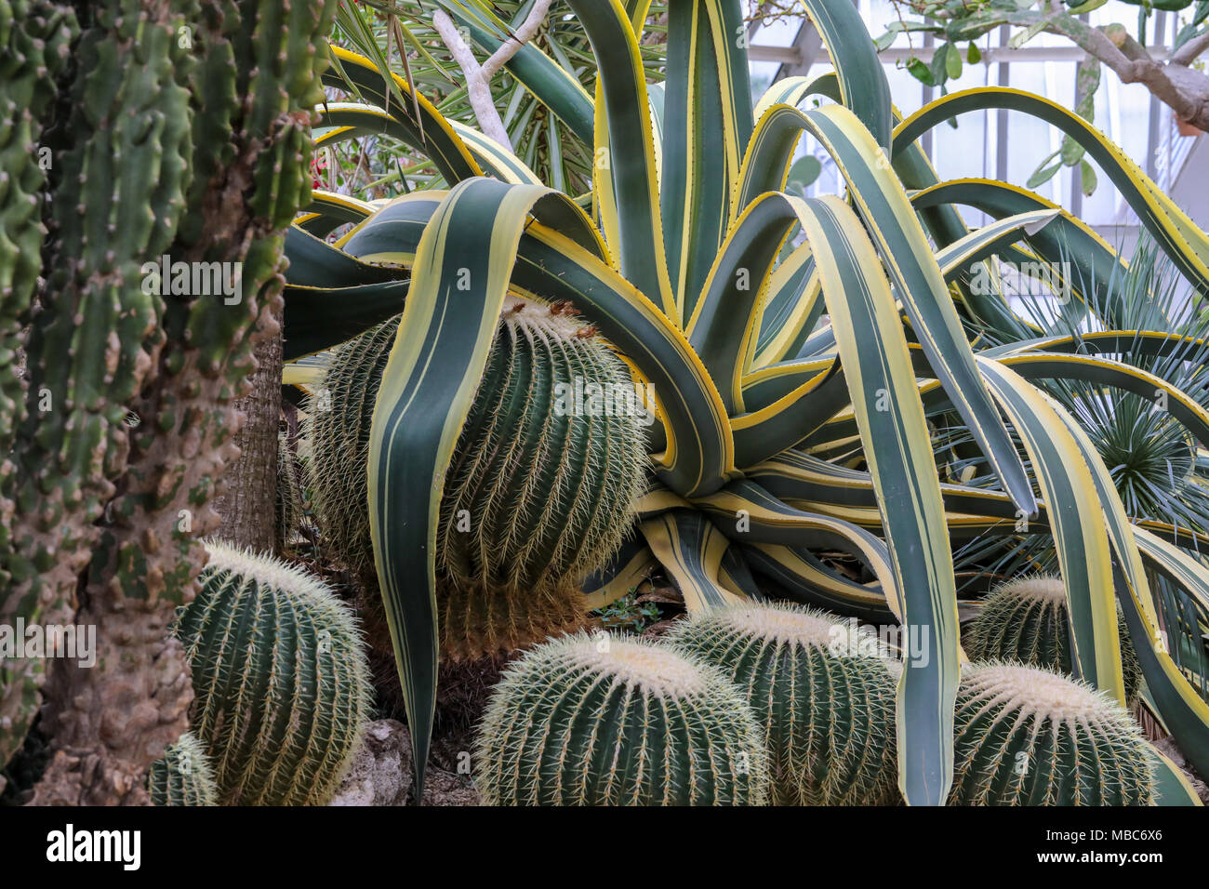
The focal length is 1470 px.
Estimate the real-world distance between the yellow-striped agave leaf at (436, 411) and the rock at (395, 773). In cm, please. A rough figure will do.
62 cm

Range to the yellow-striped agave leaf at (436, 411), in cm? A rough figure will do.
199 cm

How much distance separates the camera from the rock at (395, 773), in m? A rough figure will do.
2.26 m

